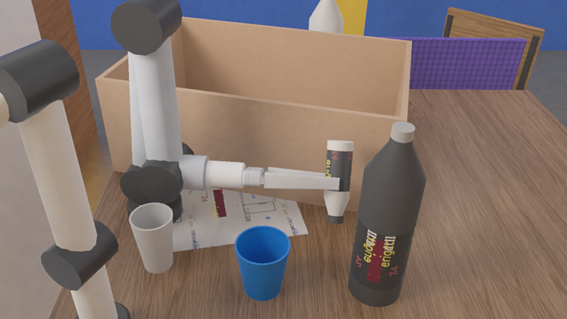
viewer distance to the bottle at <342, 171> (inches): 32.8
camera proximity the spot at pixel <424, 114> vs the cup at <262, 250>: cup at <262, 250>
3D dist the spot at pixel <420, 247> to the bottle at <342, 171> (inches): 8.8
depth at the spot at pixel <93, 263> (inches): 24.5
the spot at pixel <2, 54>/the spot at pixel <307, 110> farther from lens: spot at pixel <2, 54>
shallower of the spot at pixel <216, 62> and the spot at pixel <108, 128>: spot at pixel <108, 128>
